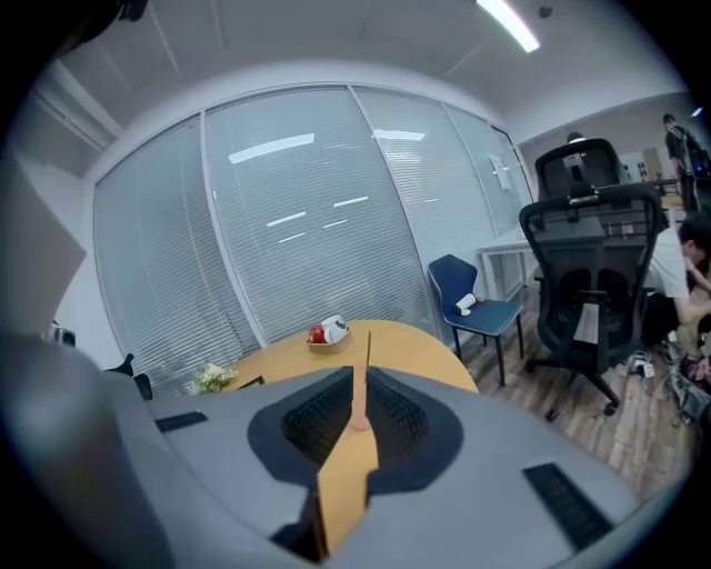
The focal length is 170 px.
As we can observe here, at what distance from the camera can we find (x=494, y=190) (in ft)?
4.756

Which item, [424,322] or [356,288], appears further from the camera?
[424,322]

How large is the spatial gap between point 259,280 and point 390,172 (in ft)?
3.506

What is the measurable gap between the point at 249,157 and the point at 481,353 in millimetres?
2106

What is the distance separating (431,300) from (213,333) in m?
1.402

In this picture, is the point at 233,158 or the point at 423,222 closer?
the point at 233,158

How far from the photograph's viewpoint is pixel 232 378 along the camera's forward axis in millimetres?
540

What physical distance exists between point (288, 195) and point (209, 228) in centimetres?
47.4

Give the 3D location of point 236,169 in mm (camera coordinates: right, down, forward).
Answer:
(-696, -659, 720)

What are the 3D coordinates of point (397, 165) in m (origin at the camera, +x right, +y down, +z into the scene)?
(0.275, -0.848, 1.025)

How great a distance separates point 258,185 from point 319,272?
0.611 meters

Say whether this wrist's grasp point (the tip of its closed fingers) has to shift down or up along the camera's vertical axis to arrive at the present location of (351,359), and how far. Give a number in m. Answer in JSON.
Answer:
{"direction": "down", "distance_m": 0.169}

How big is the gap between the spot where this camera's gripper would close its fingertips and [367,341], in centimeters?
46.8

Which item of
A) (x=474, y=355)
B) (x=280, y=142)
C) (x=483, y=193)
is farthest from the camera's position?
(x=483, y=193)

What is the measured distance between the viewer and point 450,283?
1068mm

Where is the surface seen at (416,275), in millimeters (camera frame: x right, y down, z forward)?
(394, -67, 1110)

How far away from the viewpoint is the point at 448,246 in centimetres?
119.1

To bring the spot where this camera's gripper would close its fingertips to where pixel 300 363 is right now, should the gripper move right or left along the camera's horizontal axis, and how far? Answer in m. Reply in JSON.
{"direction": "left", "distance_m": 0.193}

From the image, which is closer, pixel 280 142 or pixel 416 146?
pixel 280 142

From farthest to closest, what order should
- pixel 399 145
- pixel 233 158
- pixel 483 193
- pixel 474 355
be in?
pixel 483 193
pixel 474 355
pixel 399 145
pixel 233 158

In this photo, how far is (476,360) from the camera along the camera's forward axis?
3.532ft

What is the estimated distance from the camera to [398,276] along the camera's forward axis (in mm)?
1065

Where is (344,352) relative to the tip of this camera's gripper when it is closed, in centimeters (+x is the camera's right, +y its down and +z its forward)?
(-3.6, 16.8, 41.7)

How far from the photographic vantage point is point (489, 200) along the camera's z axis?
1398 mm

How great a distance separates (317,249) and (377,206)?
468 millimetres

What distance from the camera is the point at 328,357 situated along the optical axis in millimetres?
530

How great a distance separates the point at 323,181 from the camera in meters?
0.885
